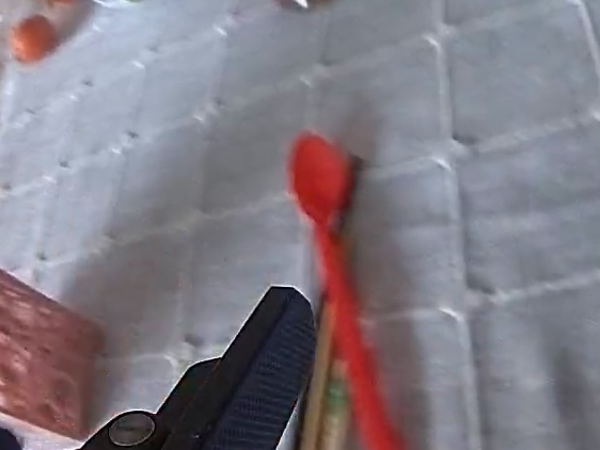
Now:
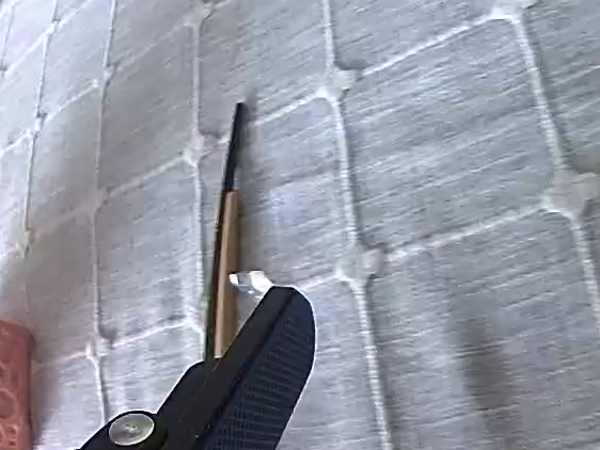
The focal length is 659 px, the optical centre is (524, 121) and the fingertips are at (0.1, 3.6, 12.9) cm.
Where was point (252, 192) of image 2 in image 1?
[364, 233]
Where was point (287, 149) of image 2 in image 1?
[401, 201]
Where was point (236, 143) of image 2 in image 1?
[350, 190]
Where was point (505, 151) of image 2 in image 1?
[597, 223]
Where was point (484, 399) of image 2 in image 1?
[566, 414]
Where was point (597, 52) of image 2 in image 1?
out of view
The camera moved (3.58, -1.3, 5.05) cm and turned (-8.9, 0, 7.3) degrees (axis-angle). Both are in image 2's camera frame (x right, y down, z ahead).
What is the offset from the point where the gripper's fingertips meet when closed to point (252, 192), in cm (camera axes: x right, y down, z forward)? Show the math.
Same point in image 1: (364, 233)
Lens distortion: too large to triangulate
Depth ~ 22.7 cm
Right of the camera ~ -10.0 cm
Down from the camera ~ 2.6 cm
Offset = (right, down, depth) - fingertips = (-10.0, 2.6, 22.7) - (0.1, 3.6, 12.9) = (-10.1, -1.0, 9.8) cm
Would the fingertips close on that exact spot? no
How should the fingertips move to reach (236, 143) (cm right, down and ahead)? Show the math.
Same point in image 1: (350, 190)
Lens distortion: too large to triangulate
Depth ~ 23.8 cm
Right of the camera ~ -11.2 cm
Down from the camera ~ 0.9 cm
Offset = (right, down, depth) - fingertips = (-11.2, 0.9, 23.8) - (0.1, 3.6, 12.9) = (-11.3, -2.7, 10.9) cm
Would the fingertips close on that exact spot? no
